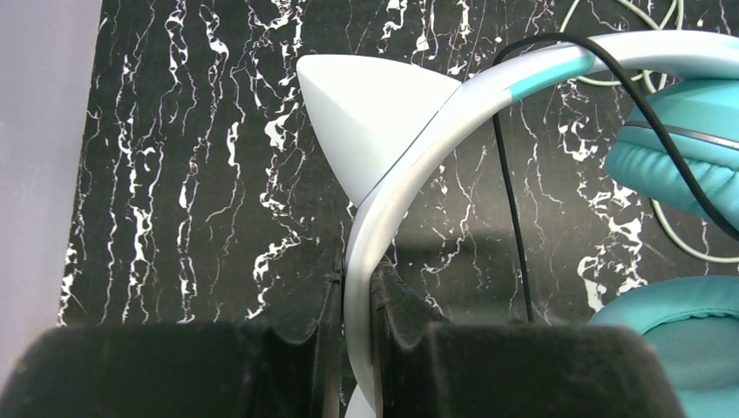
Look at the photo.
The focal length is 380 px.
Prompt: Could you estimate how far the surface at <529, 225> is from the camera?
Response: 36.2 centimetres

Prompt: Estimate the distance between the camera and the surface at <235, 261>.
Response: 40.6 centimetres

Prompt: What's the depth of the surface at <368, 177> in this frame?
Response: 11.3 centimetres

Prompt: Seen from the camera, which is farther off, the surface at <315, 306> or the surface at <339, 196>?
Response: the surface at <339, 196>

